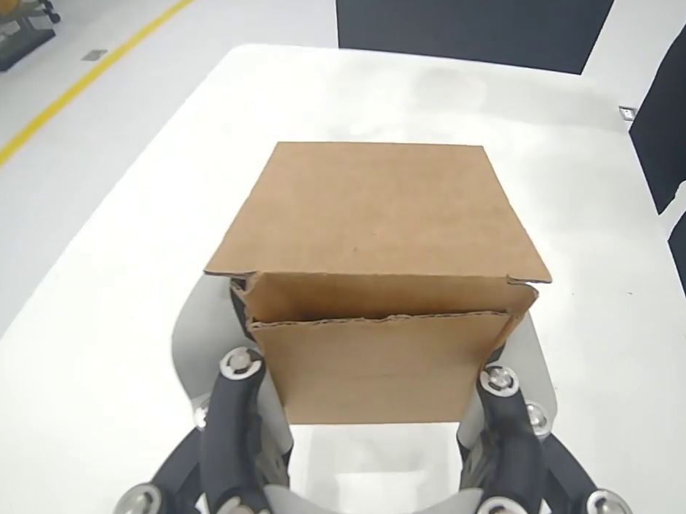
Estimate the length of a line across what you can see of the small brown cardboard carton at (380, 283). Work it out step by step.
Actual size ≈ 7.3 cm
Opposite edges: (233, 283), (528, 283)
Size in the image = 528 - 233 = 295 px
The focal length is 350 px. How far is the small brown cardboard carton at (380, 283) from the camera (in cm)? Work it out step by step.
Depth = focal length · actual size / size in the image = 350 · 7.3 / 295 = 8.7 cm
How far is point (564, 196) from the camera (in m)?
0.37
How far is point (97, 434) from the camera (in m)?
0.25
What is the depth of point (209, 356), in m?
0.09
